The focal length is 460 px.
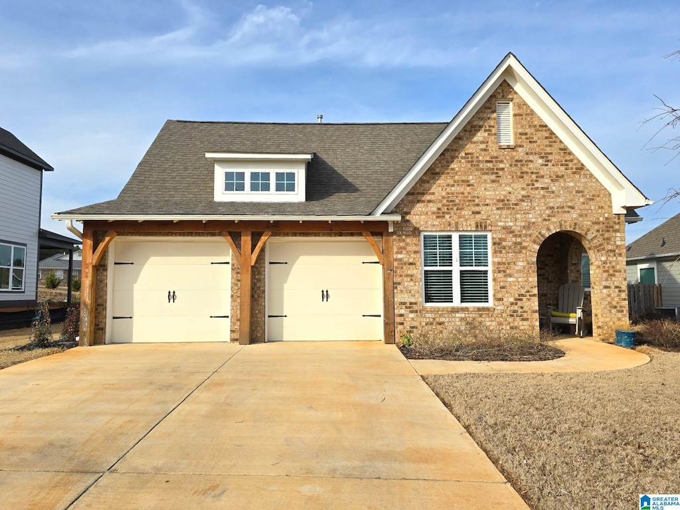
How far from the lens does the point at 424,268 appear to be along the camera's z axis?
10.9 meters

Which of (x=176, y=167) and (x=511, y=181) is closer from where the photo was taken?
(x=511, y=181)

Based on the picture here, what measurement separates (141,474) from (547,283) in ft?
39.4

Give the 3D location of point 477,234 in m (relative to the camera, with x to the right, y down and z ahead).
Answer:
(3.29, -0.48, 10.95)

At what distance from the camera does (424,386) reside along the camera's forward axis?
6883 mm

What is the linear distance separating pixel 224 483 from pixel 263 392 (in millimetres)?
2718

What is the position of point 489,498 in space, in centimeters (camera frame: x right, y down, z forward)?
(116, 189, 355)

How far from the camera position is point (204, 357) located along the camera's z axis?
9.10m

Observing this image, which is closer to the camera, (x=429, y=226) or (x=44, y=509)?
(x=44, y=509)

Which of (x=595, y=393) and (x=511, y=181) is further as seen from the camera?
(x=511, y=181)

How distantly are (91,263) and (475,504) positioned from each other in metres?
10.1

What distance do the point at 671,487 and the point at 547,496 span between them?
99cm

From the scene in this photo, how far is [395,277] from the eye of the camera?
10.8 m

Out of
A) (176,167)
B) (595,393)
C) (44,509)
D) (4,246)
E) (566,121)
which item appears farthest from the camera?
(4,246)

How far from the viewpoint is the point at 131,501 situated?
11.4 ft

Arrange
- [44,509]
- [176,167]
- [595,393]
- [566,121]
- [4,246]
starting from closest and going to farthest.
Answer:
[44,509], [595,393], [566,121], [176,167], [4,246]

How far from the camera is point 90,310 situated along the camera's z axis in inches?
420

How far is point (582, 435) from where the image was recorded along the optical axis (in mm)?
4645

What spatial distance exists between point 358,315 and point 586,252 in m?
6.83

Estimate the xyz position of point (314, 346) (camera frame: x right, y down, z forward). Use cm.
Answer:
(-58, 208, 1039)

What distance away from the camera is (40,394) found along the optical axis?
6.43m

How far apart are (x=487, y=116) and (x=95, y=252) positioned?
9900 millimetres

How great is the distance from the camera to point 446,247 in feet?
35.9
